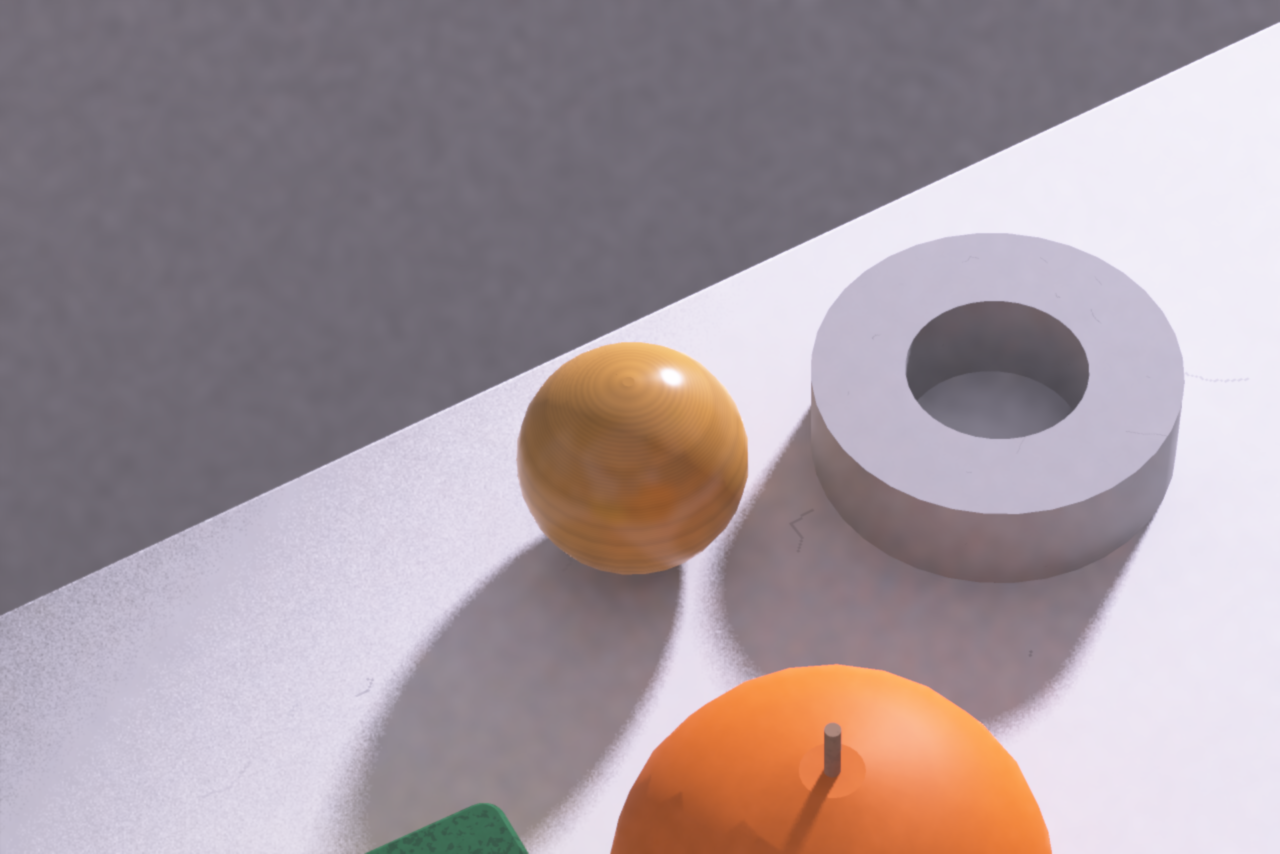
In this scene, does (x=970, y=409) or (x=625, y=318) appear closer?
(x=970, y=409)

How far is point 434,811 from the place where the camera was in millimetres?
612

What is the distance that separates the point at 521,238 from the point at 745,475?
51.7 centimetres

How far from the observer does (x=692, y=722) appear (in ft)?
1.83

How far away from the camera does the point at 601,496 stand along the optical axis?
61.6cm

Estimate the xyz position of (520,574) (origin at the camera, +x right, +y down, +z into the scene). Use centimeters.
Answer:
(-2.1, 2.6, 64.4)

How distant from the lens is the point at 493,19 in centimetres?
106.7

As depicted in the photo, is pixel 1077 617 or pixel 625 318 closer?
pixel 1077 617

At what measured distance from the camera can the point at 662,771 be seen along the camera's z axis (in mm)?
552

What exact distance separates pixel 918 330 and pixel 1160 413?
0.149 ft

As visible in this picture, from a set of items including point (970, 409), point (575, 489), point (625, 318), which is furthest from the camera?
point (625, 318)

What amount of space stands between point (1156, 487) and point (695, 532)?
0.08 meters

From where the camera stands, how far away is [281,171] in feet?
3.49

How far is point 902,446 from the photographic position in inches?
24.98

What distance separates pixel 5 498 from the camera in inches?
43.10

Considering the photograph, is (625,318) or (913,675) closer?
(913,675)

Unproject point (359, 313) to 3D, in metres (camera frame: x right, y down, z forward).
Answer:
(-0.085, -0.034, 1.123)

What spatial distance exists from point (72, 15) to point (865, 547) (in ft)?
1.33

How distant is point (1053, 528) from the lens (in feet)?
2.06

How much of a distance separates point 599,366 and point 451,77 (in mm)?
463

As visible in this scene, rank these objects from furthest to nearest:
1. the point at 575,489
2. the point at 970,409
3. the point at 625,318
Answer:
1. the point at 625,318
2. the point at 970,409
3. the point at 575,489

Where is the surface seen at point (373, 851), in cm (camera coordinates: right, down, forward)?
(-4.1, 6.5, 56.5)
